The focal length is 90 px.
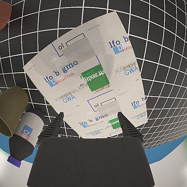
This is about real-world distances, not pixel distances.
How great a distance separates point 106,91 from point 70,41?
0.119 metres

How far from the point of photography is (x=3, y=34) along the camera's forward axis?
10.6 cm

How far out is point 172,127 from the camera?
29.5cm

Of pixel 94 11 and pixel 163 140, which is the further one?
pixel 163 140

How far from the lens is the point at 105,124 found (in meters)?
0.243

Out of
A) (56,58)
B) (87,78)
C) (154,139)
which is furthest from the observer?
(154,139)

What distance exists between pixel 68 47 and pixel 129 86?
139 mm

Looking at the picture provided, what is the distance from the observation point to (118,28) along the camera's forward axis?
0.128 metres

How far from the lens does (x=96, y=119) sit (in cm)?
23.1

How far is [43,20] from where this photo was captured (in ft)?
0.370

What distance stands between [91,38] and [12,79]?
203mm

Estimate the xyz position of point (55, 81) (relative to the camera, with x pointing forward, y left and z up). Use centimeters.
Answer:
(17.5, 7.5, 2.4)

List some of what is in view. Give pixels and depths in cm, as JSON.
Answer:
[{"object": "cup", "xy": [6, 110], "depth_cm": 11.2}, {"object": "bottle", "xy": [25, 136], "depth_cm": 14.3}]

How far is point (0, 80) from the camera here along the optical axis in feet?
0.531

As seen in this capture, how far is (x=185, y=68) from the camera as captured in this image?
0.528 feet

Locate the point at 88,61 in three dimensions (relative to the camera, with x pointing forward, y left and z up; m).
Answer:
(0.157, 0.009, 0.057)

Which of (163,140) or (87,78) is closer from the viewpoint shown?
(87,78)

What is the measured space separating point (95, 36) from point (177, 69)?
0.698ft
